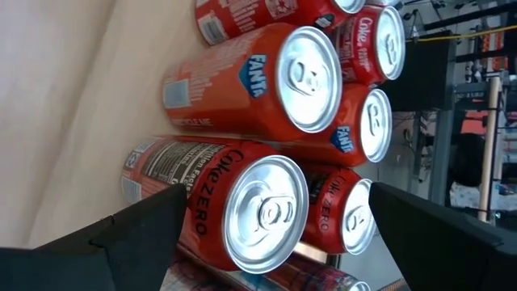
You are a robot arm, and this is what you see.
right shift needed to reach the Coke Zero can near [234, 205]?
no

